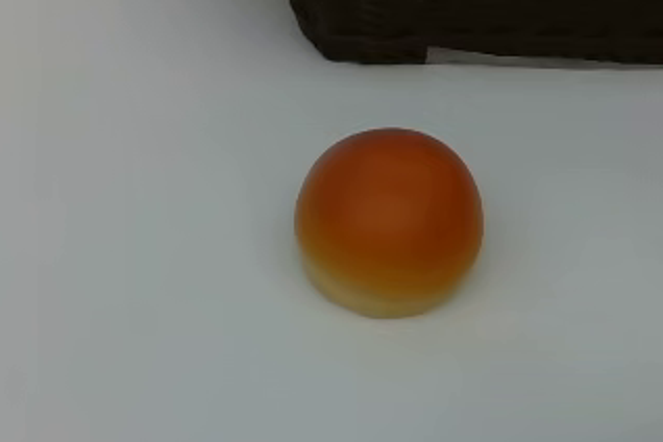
The physical width of the orange-red bun comes out to 6.5 centimeters.
The camera sees the orange-red bun at a depth of 42.1 centimeters.
